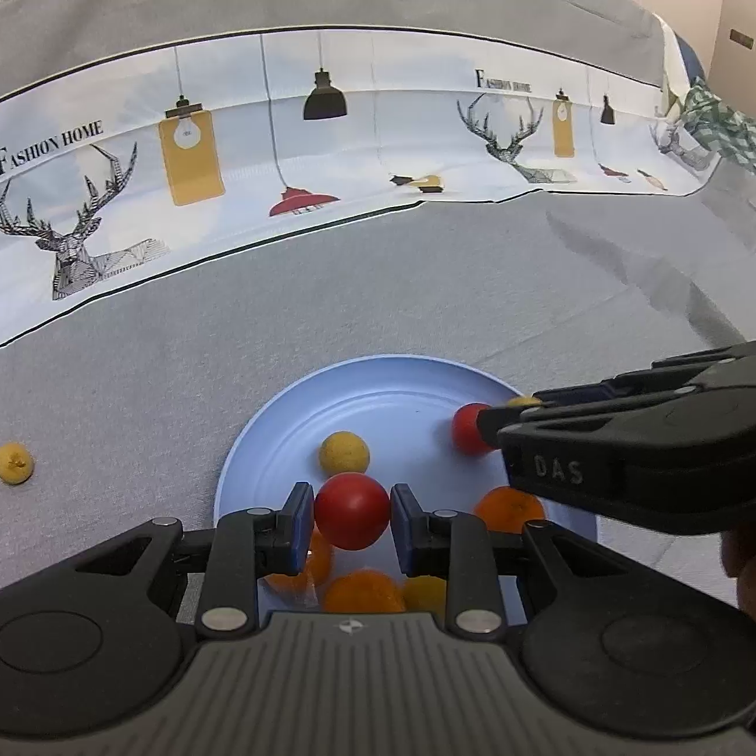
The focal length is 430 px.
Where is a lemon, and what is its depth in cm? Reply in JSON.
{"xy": [11, 460], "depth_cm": 20.4}
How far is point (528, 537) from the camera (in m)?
0.090
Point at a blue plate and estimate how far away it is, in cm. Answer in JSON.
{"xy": [399, 402], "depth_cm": 26.8}
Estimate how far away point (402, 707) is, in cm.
4.3
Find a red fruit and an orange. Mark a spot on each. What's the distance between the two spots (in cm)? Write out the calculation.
Red fruit: pixel (351, 505), depth ≈ 14.8 cm
Orange: pixel (506, 507), depth ≈ 19.9 cm
Offset across the image ≈ 7.8 cm
Depth offset = 19.9 - 14.8 = 5.1 cm
Distance = √(offset across the image² + depth offset²) = √(7.8² + 5.1²) = 9.3 cm
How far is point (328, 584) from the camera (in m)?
0.188
